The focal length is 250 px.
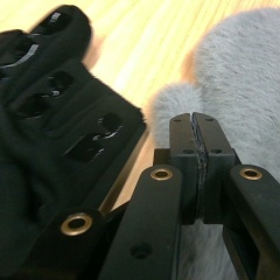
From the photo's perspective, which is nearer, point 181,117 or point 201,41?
point 181,117

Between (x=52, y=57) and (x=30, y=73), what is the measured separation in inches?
0.56

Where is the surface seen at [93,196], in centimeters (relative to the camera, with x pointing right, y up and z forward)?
(-2.0, -2.5, 11.3)

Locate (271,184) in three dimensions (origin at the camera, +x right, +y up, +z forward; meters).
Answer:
(0.037, -0.013, 0.067)

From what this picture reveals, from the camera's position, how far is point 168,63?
163mm

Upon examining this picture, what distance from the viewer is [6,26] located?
0.168 m

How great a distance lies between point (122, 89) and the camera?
0.152m

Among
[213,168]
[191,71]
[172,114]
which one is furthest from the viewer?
[191,71]

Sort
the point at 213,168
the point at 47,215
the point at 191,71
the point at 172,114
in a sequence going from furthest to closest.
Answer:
the point at 191,71, the point at 172,114, the point at 47,215, the point at 213,168

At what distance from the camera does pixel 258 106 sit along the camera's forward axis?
126 millimetres

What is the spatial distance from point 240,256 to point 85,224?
4.5 cm

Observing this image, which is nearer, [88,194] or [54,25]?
[88,194]

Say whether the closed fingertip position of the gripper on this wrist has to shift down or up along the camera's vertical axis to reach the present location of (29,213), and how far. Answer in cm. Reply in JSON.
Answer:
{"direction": "down", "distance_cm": 2.4}

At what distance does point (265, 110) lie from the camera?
124 millimetres

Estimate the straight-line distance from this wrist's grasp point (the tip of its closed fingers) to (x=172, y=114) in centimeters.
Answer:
3.1

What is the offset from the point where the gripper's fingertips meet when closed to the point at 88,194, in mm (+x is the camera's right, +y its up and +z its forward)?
(-47, -17, 3)

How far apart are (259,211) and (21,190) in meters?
0.095

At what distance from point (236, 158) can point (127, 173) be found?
0.060m

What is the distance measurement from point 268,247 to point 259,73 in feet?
0.399

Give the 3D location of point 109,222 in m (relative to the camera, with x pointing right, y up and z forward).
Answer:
(-0.008, -0.022, 0.068)

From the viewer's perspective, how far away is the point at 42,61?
0.446 feet

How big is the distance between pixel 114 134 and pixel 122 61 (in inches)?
2.33

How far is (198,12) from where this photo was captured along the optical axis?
18.7 centimetres

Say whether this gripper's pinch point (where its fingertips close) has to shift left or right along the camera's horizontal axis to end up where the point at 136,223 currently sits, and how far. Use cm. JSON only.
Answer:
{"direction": "left", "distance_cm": 2.6}

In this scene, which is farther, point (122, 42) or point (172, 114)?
point (122, 42)

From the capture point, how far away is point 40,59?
0.446ft

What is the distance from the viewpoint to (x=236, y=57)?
0.496 ft
